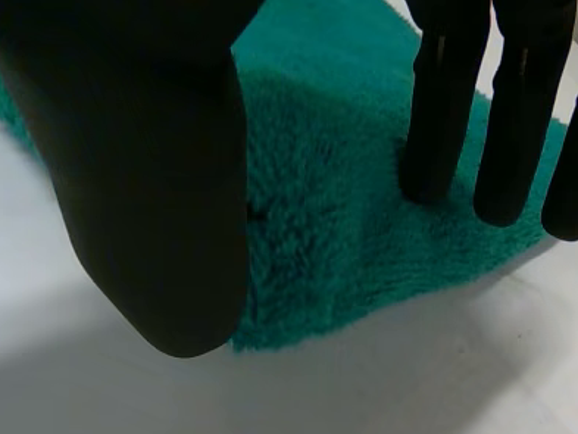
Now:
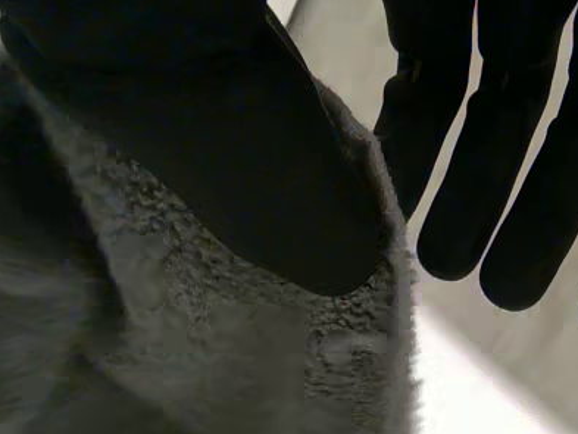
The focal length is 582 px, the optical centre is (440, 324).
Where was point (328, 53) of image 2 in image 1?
out of view
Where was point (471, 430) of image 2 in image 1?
hidden
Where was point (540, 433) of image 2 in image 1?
out of view
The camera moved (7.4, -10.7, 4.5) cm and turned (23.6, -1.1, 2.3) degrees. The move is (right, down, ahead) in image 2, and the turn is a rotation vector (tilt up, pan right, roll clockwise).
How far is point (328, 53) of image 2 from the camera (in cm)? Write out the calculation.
Same point in image 1: out of view, so can't triangulate
Depth: about 84.9 cm
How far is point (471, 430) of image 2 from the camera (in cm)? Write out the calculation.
Same point in image 1: hidden, so can't triangulate
Depth: about 50.9 cm
